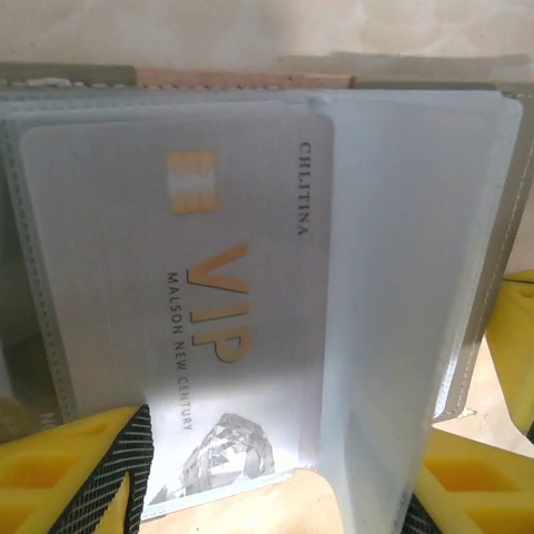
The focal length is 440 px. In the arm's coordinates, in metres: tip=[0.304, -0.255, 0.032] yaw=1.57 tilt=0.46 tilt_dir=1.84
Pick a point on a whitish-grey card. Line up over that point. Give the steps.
Whitish-grey card: at (233, 334)
Where the gripper would land: (234, 406)
Gap right in the image ≈ 0.000 m
Gap up in the image ≈ 0.019 m
Image right, in the arm's axes = (cos(yaw), sin(yaw)) = (cos(1.57), sin(1.57)) = (0.001, 1.000)
Image up, in the arm's axes = (-sin(yaw), cos(yaw)) = (-1.000, 0.001)
Move = gap right * image right + gap up * image up = 0.000 * (0.001, 1.000) + 0.019 * (-1.000, 0.001) = (-0.019, 0.000) m
Goal = tip + move = (0.304, -0.255) + (-0.019, 0.000) = (0.285, -0.255) m
Distance to move = sqrt((-0.019)^2 + 0.000^2) = 0.019 m
Lined up before the move (within 0.02 m)? 0.019 < 0.02, so yes
